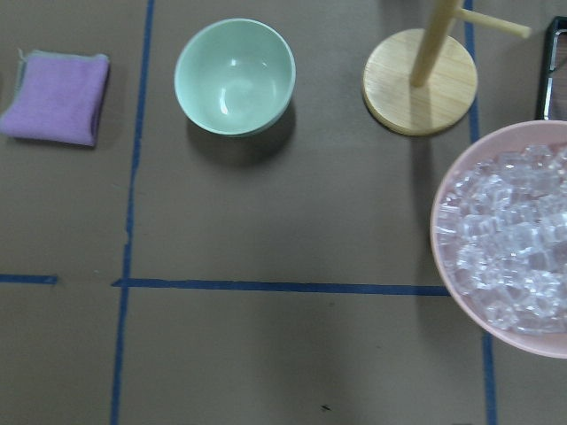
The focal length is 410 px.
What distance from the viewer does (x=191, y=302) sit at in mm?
470

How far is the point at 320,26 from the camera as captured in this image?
507mm

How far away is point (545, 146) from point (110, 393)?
52.0 centimetres

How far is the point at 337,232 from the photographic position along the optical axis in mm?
462

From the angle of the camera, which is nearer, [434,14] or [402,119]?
[434,14]

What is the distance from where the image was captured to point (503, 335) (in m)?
0.342

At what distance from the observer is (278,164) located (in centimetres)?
48.4

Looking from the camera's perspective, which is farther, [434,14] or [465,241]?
[465,241]

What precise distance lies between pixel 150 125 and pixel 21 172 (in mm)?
180

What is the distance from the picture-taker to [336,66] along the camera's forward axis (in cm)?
49.5

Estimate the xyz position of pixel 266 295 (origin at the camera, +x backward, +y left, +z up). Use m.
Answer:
(-0.461, 0.021, -0.095)

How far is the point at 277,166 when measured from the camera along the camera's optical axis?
0.484 m

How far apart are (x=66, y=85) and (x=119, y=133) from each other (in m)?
0.093

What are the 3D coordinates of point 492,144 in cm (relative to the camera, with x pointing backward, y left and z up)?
(-36.7, -18.6, 6.0)

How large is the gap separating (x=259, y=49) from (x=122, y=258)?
29.4 centimetres

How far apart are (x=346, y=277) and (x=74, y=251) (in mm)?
328

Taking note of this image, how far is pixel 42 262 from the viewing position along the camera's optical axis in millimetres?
501

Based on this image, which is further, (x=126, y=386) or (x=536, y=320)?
(x=126, y=386)

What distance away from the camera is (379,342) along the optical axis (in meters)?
0.437

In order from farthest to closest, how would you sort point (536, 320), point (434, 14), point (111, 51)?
point (111, 51) → point (536, 320) → point (434, 14)

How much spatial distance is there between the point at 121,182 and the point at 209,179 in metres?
0.111

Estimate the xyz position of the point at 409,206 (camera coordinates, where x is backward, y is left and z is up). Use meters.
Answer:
(-0.456, -0.139, 0.005)

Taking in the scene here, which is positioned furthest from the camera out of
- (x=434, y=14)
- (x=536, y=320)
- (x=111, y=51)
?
(x=111, y=51)
